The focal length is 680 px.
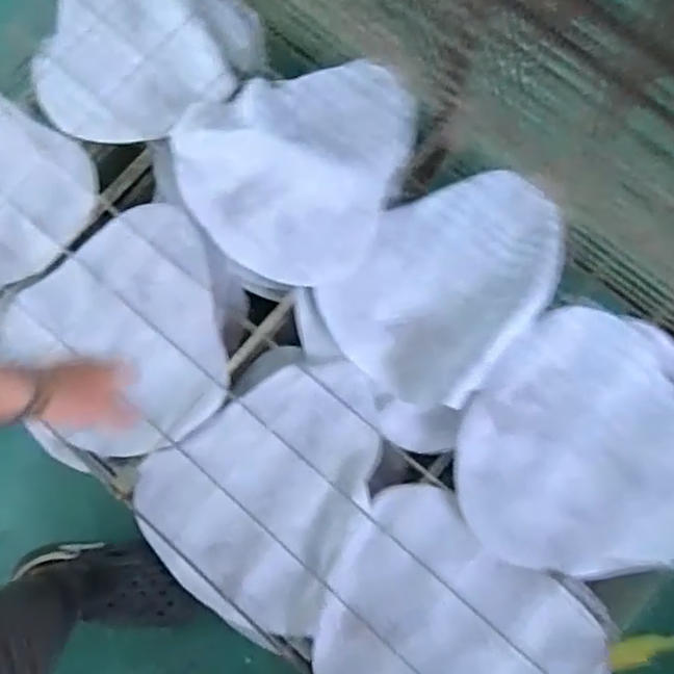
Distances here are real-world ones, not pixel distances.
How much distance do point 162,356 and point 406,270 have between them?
354mm

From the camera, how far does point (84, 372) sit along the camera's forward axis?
23.91 inches

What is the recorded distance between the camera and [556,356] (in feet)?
2.95

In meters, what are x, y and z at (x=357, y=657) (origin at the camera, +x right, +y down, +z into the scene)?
(0.025, 0.394, 0.829)

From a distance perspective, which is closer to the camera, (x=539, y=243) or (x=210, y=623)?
(x=539, y=243)

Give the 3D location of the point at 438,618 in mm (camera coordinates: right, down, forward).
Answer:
(125, 348, 835)

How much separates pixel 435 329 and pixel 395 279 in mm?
89

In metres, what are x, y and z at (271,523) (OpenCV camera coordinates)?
(-0.083, 0.239, 0.866)

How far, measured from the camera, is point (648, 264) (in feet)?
3.10

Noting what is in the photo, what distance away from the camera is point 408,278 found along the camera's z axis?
0.93m

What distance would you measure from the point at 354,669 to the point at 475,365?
40.6cm

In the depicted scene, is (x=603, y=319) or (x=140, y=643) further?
(x=140, y=643)

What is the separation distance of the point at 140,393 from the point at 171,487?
134 mm

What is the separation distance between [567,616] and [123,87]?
94.8 cm

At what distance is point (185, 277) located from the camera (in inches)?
37.62

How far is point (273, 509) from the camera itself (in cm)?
87.0

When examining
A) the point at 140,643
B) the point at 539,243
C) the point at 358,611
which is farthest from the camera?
the point at 140,643

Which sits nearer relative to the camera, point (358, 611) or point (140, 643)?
point (358, 611)

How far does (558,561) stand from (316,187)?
0.59 m

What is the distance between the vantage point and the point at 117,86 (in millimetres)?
1006

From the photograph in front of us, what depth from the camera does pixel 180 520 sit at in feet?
2.88

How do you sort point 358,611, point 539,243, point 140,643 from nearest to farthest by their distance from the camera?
point 358,611 < point 539,243 < point 140,643

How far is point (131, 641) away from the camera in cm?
106.7
